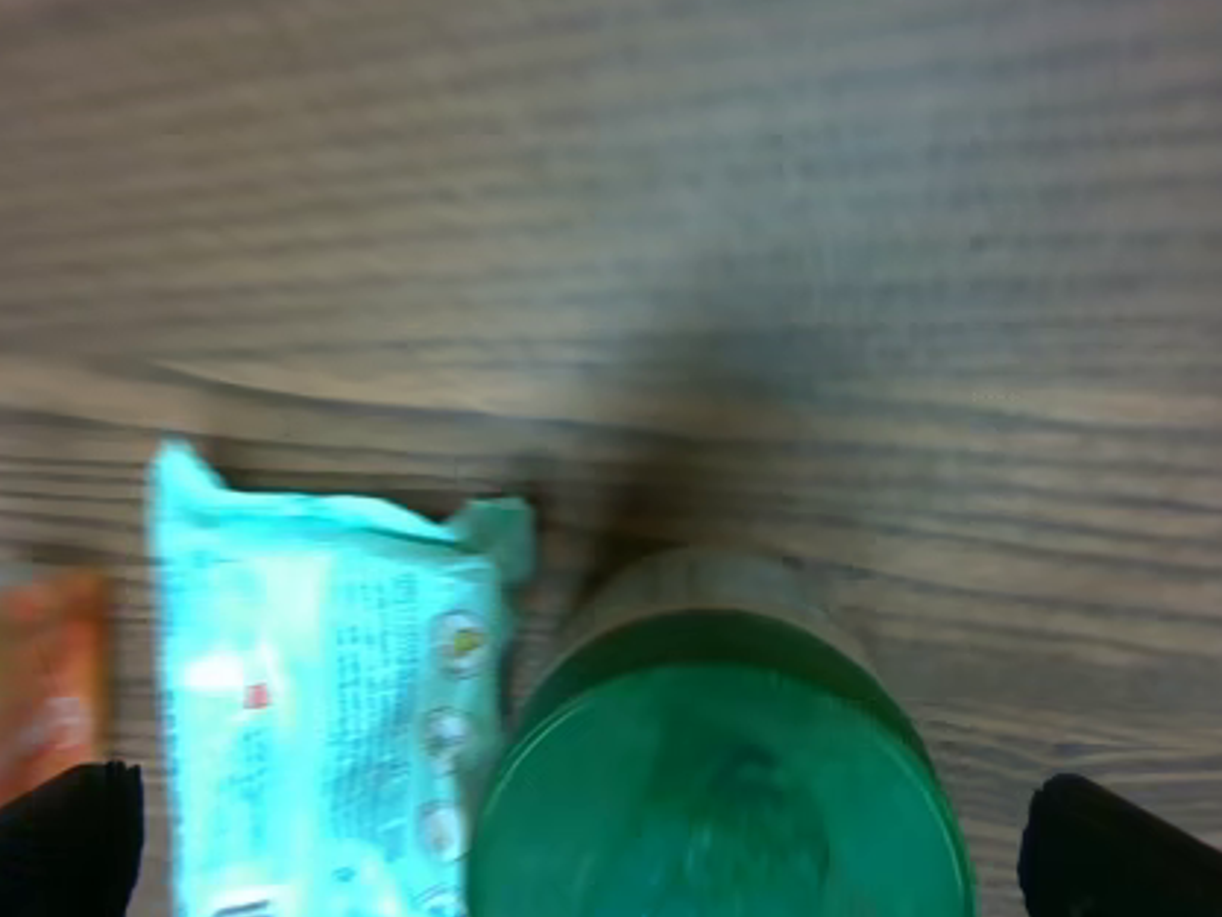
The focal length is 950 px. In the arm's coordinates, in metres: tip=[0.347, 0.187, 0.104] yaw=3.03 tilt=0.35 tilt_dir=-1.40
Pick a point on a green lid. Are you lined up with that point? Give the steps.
Green lid: at (722, 856)
Going straight down, the gripper lands at: (604, 741)
Offset right in the image ~ 0.014 m
Offset up in the image ~ -0.011 m
Image right, in the arm's axes = (cos(yaw), sin(yaw)) = (cos(3.03), sin(3.03)) = (-0.994, 0.111)
Image up, in the arm's axes = (-sin(yaw), cos(yaw)) = (-0.111, -0.994)
Move = offset right * image right + offset up * image up = 0.014 * (-0.994, 0.111) + (-0.011) * (-0.111, -0.994) = (-0.013, 0.012) m
Target = tip + move = (0.347, 0.187) + (-0.013, 0.012) = (0.334, 0.199) m
Length of the move = sqrt((-0.013)**2 + 0.012**2) = 0.018 m
Lined up (within 0.02 m)? 0.018 < 0.02, so yes
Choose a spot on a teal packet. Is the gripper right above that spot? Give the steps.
Teal packet: at (338, 619)
Going straight down, the gripper lands at: (604, 741)
Offset right in the image ~ -0.056 m
Offset up in the image ~ -0.002 m
Image right, in the arm's axes = (cos(yaw), sin(yaw)) = (cos(3.03), sin(3.03)) = (-0.994, 0.111)
Image up, in the arm's axes = (-sin(yaw), cos(yaw)) = (-0.111, -0.994)
Move = offset right * image right + offset up * image up = -0.056 * (-0.994, 0.111) + (-0.002) * (-0.111, -0.994) = (0.056, -0.004) m
Target = tip + move = (0.347, 0.187) + (0.056, -0.004) = (0.403, 0.183) m
Length of the move = sqrt(0.056**2 + (-0.004)**2) = 0.056 m
Lined up (within 0.02 m)? 0.056 >= 0.02, so no
